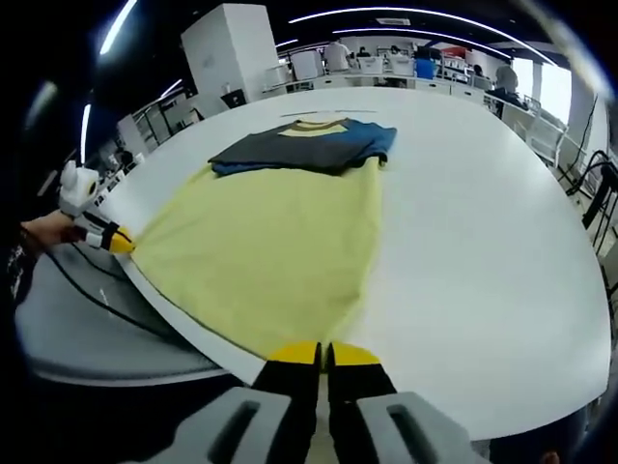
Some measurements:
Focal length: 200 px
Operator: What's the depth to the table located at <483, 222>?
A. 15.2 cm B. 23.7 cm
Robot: A. 15.2 cm
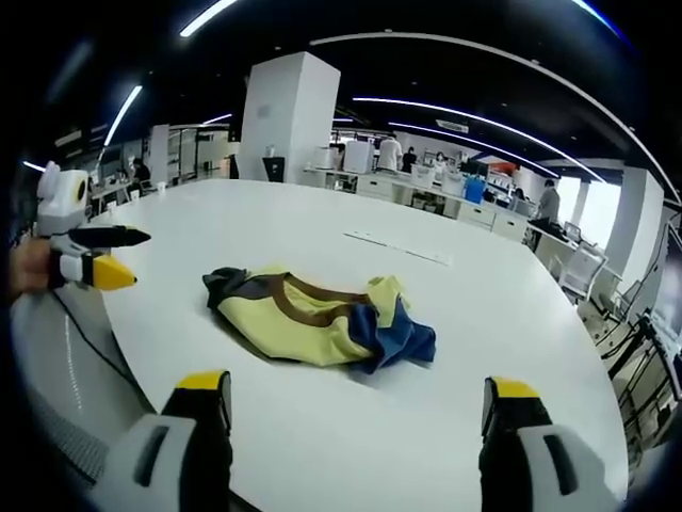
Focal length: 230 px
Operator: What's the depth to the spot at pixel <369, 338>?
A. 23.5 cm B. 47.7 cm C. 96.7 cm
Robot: A. 23.5 cm
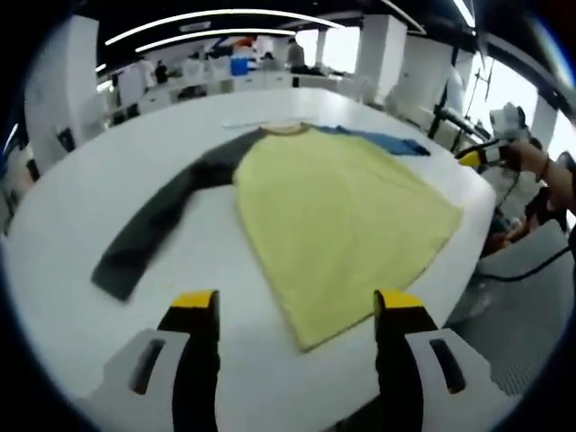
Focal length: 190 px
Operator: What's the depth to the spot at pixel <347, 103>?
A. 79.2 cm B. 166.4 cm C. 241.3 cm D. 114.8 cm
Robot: A. 79.2 cm
